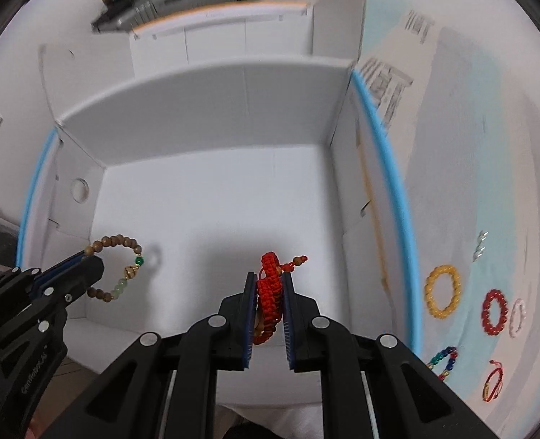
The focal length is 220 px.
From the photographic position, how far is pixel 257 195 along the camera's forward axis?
0.785 ft

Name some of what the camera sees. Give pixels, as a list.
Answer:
- red bead bracelet (495, 312)
- yellow bead bracelet (442, 291)
- red braided cord bracelet (271, 293)
- multicoloured bead bracelet (445, 361)
- thin red cord bracelet (493, 384)
- pale blue cloth (459, 332)

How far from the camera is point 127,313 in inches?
7.95

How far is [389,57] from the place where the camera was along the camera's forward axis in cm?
34.5

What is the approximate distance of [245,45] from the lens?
299mm

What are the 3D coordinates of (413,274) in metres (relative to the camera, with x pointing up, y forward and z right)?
(-0.028, 0.096, 0.076)

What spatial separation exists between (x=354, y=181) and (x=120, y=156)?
0.29 m

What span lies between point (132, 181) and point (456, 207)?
453 millimetres

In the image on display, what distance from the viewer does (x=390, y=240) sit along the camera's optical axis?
0.12m

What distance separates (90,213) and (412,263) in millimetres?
357

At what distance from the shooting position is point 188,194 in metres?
0.24

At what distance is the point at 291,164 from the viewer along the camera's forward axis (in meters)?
0.25

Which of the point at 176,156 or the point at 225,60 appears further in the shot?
the point at 176,156

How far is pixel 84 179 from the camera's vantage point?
223 millimetres

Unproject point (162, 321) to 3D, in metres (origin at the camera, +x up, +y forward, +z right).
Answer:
(-0.110, 0.200, -0.117)

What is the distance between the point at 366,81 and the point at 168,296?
443 mm

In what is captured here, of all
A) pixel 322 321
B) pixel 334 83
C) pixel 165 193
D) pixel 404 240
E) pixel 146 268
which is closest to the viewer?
pixel 322 321

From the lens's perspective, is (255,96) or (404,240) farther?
(255,96)
